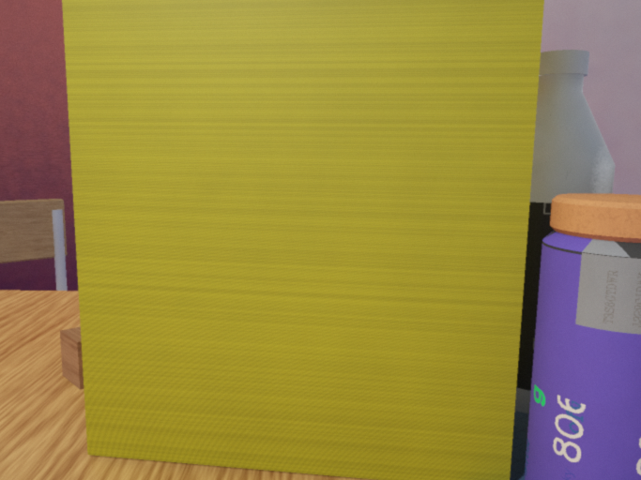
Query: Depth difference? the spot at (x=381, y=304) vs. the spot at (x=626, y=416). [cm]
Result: 4.2 cm.
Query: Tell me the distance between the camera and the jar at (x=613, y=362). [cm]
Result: 22.8 cm.
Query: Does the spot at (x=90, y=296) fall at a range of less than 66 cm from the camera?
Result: Yep.
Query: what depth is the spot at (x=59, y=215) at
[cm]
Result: 165.4 cm.
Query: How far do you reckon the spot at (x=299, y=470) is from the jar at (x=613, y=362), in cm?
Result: 15.3 cm.
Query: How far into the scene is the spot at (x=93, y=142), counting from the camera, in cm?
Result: 27.8 cm.
